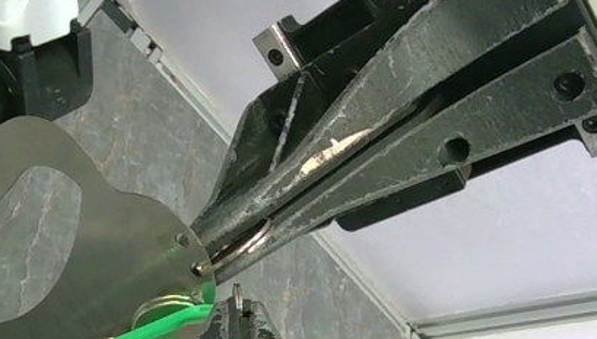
[request] What distance separates the spot at pixel [571, 16] from the camera (cm)?
[reply] 17.3 cm.
[request] What's the camera's distance to the spot at pixel [102, 16] (cm)?
[reply] 65.8 cm.
[request] For the spot at pixel [437, 24] and the spot at pixel [279, 116], whose distance to the camera is larger?
[reply] The spot at pixel [279, 116].
[request] How far from the camera would you say the spot at pixel [148, 269] is (cm)?
[reply] 16.2 cm.
[request] Let me check the distance from the spot at pixel [571, 16] to the spot at pixel [437, 24]. Measure in cm.
[reply] 3.4 cm.
[request] Could you work out the distance between the spot at pixel [279, 116] and the spot at pixel [102, 16] (cm)?
[reply] 50.5 cm.
[request] Checking: how far is the spot at pixel [126, 329] from my camera right now (cm)?
[reply] 16.1 cm.
[request] For this image, determine the depth of the spot at pixel [88, 287]. Measure in cm.
[reply] 16.6 cm.
